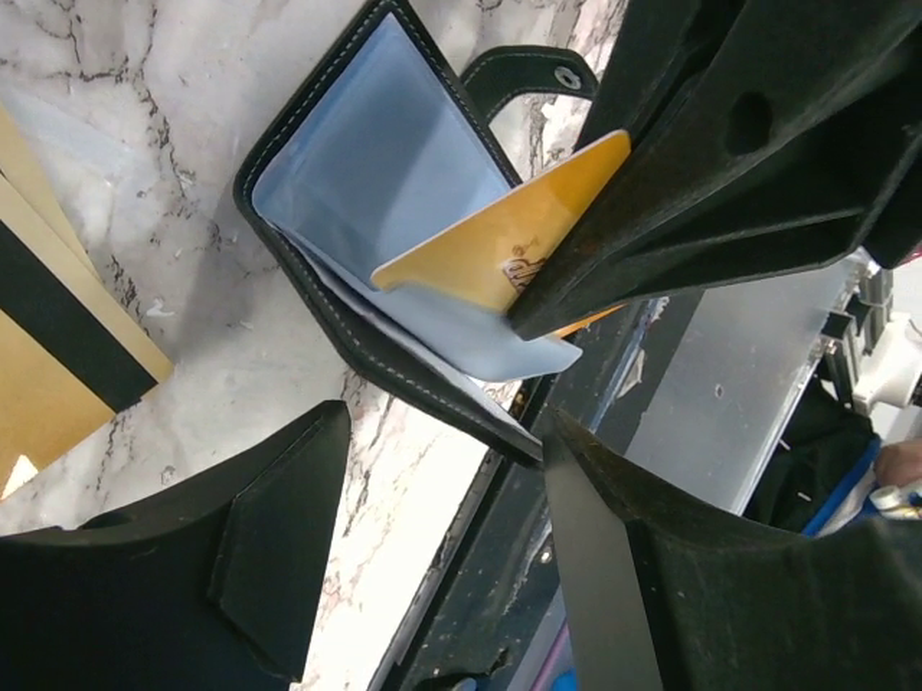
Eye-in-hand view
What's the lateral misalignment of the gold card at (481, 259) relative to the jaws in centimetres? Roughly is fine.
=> right by 1 centimeter
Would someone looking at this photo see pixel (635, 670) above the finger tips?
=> no
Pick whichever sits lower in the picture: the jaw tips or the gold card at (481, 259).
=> the jaw tips
